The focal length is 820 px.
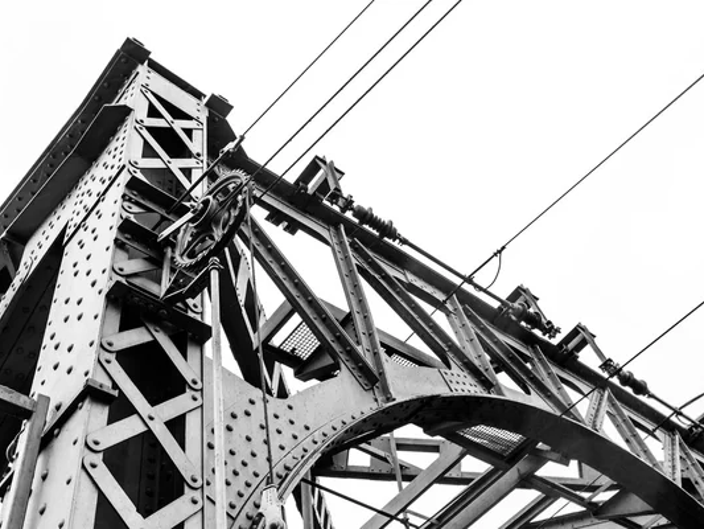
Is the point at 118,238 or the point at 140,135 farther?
the point at 140,135

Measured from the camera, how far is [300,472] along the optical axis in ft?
15.7

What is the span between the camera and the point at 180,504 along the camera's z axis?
3886mm

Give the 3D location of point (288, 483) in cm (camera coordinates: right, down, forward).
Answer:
(-36, 124, 464)

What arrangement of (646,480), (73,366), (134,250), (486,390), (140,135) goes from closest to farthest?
(73,366) < (134,250) < (140,135) < (486,390) < (646,480)

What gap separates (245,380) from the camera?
17.9ft

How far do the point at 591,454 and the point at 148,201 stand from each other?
225 inches

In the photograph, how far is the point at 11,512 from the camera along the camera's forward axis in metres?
3.67

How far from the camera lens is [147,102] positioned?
21.5 ft

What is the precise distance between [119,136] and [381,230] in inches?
120

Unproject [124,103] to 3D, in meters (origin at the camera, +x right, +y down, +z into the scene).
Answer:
(-1.80, -1.27, 6.48)

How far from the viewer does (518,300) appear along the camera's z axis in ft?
32.9

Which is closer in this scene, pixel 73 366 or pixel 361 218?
pixel 73 366

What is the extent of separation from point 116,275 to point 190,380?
770 mm

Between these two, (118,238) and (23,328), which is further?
(23,328)

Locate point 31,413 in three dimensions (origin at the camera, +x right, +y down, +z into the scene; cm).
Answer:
(-162, 75, 411)

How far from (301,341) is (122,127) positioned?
2.55 metres

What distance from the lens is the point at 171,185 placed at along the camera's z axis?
614cm

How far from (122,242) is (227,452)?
1470 millimetres

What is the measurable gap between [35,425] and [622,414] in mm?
7948

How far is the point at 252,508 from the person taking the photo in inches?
171

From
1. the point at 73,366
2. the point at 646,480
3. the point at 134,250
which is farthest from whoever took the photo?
the point at 646,480

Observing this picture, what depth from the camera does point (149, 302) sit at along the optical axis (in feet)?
15.4
